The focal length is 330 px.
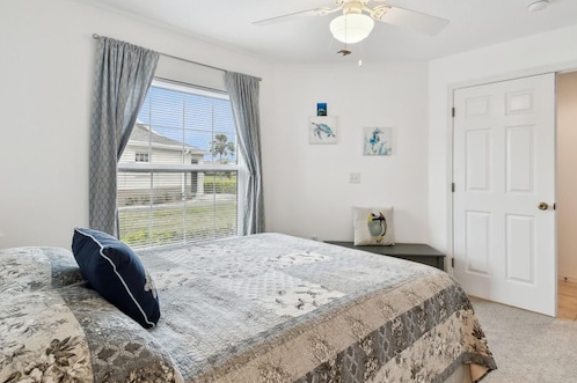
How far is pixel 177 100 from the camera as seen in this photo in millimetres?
3029

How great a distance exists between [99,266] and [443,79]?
3.74 metres

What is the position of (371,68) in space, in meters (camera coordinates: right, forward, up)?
(0.95, 3.78, 1.43)

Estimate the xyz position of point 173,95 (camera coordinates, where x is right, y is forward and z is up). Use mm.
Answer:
(-1079, 2992, 902)

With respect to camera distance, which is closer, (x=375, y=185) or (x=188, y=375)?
(x=188, y=375)

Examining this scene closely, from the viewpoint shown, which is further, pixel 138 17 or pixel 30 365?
pixel 138 17

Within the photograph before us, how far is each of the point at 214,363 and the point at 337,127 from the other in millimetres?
3235

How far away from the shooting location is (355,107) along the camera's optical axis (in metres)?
3.83

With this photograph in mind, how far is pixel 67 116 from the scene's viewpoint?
7.62ft

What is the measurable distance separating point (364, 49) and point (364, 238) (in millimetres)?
2004

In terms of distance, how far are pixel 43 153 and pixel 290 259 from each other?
187 cm

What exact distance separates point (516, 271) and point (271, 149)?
8.82 ft

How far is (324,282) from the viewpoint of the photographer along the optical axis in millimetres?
1634

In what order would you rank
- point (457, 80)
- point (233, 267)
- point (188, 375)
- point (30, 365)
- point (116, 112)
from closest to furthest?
point (30, 365) → point (188, 375) → point (233, 267) → point (116, 112) → point (457, 80)

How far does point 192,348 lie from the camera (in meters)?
1.03

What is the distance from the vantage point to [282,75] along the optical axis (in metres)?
3.78

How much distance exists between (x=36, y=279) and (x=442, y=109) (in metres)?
3.78

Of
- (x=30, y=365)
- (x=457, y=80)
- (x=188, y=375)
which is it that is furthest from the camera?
(x=457, y=80)

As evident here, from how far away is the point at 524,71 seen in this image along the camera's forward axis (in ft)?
10.1

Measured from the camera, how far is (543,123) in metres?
3.03

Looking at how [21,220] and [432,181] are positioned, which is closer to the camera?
[21,220]

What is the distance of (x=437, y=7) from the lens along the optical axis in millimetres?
2450

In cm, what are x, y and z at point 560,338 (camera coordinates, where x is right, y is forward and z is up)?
(205, 268, -110)
